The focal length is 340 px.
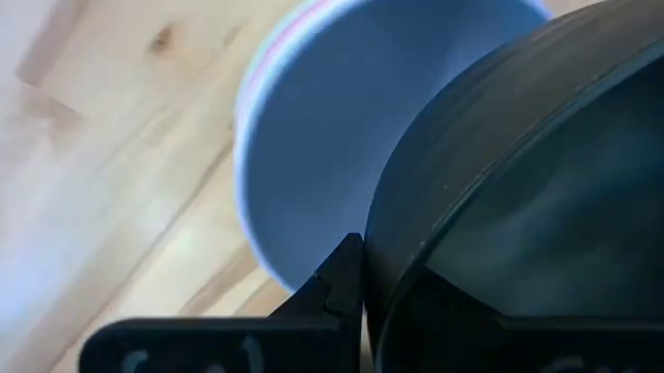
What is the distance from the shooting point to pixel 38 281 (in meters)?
0.258

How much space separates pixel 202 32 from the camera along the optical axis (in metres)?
0.205

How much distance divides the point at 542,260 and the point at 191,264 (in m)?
0.256

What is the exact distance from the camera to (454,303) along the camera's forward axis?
0.204 feet

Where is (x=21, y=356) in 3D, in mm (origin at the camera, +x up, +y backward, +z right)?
(-144, -288, -270)

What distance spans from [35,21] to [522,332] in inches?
10.22

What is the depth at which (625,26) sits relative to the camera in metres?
0.061

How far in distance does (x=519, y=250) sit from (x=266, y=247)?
0.341ft

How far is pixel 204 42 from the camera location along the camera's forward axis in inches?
8.19

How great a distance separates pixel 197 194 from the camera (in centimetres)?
25.5

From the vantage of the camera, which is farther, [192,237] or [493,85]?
[192,237]

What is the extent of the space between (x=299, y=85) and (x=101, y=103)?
0.534 feet

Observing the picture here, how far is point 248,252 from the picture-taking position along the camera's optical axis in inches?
11.50

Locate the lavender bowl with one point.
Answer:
(310, 155)

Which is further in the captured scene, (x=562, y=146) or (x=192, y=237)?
(x=192, y=237)

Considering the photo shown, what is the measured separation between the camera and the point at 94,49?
0.641ft

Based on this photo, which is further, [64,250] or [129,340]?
[64,250]

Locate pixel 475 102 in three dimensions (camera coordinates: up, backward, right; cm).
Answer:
(2.0, -7.7, 3.3)
